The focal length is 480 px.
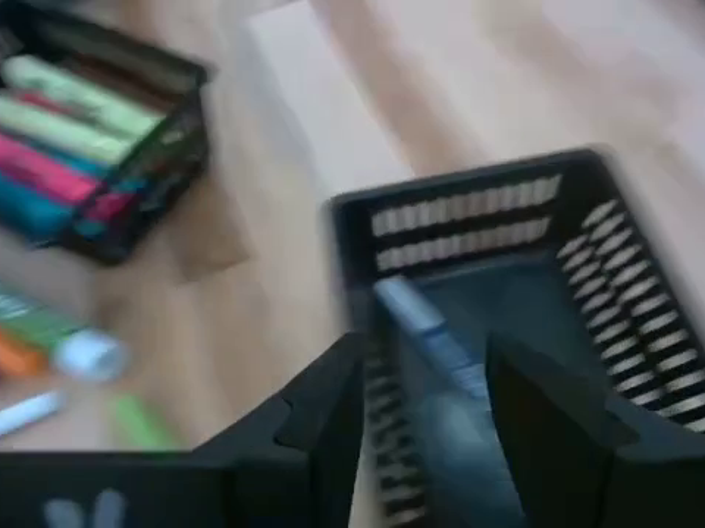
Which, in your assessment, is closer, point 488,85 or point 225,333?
point 225,333

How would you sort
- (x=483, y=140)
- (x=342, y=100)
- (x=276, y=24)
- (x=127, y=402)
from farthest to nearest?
(x=276, y=24) → (x=342, y=100) → (x=483, y=140) → (x=127, y=402)

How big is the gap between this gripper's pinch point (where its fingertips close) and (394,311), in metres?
0.101

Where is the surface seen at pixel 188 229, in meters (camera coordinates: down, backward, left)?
(-0.018, -0.250, 0.084)

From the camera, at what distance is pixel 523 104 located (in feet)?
0.869

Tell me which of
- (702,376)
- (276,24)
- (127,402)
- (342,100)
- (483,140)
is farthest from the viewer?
(276,24)

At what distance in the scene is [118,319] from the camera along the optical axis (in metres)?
0.230

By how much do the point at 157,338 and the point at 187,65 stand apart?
130mm

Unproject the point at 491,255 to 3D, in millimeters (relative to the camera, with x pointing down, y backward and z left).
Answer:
(-4, -217, -64)

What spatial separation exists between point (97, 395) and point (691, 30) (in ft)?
1.254

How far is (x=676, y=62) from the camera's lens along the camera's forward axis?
10.52 inches

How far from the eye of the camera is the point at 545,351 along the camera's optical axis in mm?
199

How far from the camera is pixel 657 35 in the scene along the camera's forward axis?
0.279 meters

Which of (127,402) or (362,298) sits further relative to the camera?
(127,402)

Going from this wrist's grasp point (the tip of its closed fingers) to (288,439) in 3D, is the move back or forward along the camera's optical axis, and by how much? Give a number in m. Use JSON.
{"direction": "back", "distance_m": 0.047}

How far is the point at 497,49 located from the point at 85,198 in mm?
240

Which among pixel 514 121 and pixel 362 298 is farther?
pixel 514 121

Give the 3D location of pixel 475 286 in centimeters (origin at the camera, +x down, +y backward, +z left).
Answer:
(1.0, -21.6, -5.6)

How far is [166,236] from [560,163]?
0.625ft

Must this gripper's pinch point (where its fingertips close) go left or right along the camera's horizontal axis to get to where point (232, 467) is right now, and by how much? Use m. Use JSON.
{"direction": "left", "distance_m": 0.026}

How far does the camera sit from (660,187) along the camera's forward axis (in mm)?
231

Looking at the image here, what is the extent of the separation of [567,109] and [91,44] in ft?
0.861

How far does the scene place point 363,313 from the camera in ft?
0.581

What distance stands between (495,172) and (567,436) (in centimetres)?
13.2

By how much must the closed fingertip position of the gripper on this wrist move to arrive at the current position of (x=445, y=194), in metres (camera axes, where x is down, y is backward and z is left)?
(-0.047, -0.077, -0.020)

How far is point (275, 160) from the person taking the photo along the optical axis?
0.265m

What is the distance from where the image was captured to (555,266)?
21.5 centimetres
